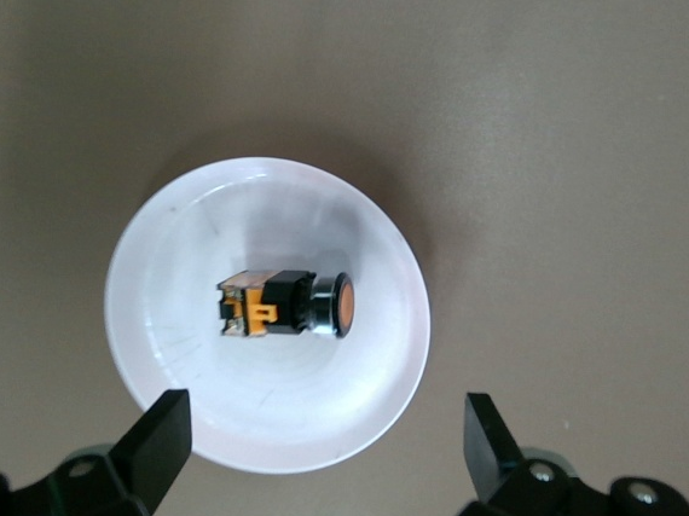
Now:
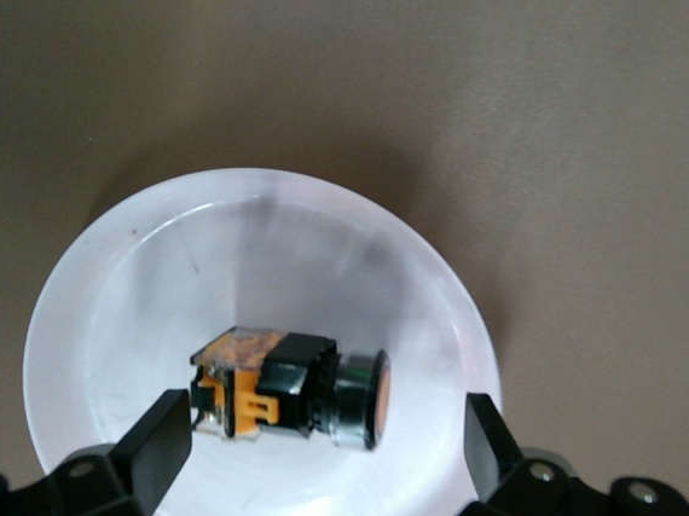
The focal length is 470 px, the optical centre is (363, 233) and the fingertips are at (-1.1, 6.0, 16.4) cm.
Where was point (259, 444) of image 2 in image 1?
[266, 338]
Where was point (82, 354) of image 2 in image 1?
[142, 300]
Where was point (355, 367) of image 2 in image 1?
[324, 283]
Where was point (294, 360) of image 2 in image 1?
[285, 282]
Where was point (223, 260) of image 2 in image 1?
[234, 224]
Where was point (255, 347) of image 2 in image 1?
[260, 278]
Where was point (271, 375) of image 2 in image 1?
[270, 291]
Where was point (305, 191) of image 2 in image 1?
[287, 171]
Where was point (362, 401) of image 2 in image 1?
[328, 304]
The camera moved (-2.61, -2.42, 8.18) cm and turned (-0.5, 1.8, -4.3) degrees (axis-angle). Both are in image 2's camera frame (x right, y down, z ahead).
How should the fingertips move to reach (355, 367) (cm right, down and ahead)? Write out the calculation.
Same point in image 1: (324, 283)
Lens distortion: small
Without the rotation = (324, 283) rotated by (0.5, -1.8, 4.3) degrees = (306, 275)
Parallax in y = 275 - 367 = -92 px
Pixels from centre = 275 - 233 = 42 px
Depth = (focal length * move down - pixels from centre * move ahead) / parallax = (470 * (-2.42) - 42 * 8.18) / (-92) = (-1137.4 - 343.56) / (-92) = -1480.96 / (-92) = 16.1 cm
Right of the camera = (x - centre x) * depth / focal length = (355 - 363) * 16.1 / 470 = -0.3 cm
Down from the camera = (y - centre y) * depth / focal length = (367 - 233) * 16.1 / 470 = 4.6 cm
Offset = (right, down, depth) - fingertips = (-0.3, 4.6, 16.1) - (-1.1, 6.0, 16.4) = (0.8, -1.4, -0.3) cm
Would the fingertips close on that exact spot? maybe
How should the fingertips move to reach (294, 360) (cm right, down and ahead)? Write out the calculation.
Same point in image 1: (285, 282)
Lens distortion: small
Without the rotation = (285, 282) rotated by (0.5, -1.8, 4.3) degrees = (266, 272)
Parallax in y = 272 - 360 = -88 px
Pixels from centre = 272 - 233 = 39 px
Depth = (focal length * move down - pixels from centre * move ahead) / parallax = (470 * (-2.42) - 39 * 8.18) / (-88) = (-1137.4 - 319.02) / (-88) = -1456.42 / (-88) = 16.6 cm
Right of the camera = (x - centre x) * depth / focal length = (294 - 363) * 16.6 / 470 = -2.4 cm
Down from the camera = (y - centre y) * depth / focal length = (360 - 233) * 16.6 / 470 = 4.5 cm
Offset = (right, down, depth) - fingertips = (-2.4, 4.5, 16.6) - (-1.1, 6.0, 16.4) = (-1.3, -1.5, 0.2) cm
Would the fingertips close on that exact spot? maybe
